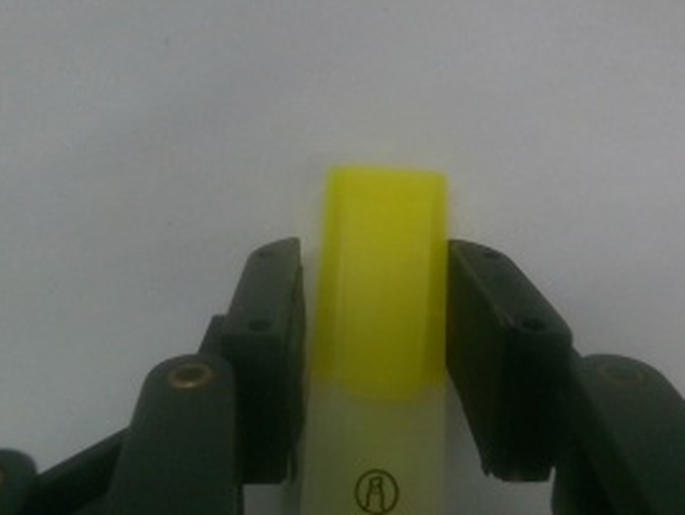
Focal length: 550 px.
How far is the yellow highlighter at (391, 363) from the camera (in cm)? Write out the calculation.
Physical size ≈ 2.1 cm
Edges: (312, 362), (441, 365)
Apparent size = √((441 - 312)² + (365 - 362)²) = 129 px
Depth = focal length · physical size / apparent size = 550 · 2.1 / 129 = 9.0 cm
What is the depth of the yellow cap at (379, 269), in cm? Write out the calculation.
Physical size ≈ 3.8 cm
Edges: (379, 169), (379, 396)
Apparent size = 396 - 169 = 227 px
Depth = focal length · physical size / apparent size = 550 · 3.8 / 227 = 9.2 cm
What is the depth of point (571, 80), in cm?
12.2
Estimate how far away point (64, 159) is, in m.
0.118
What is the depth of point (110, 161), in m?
0.118
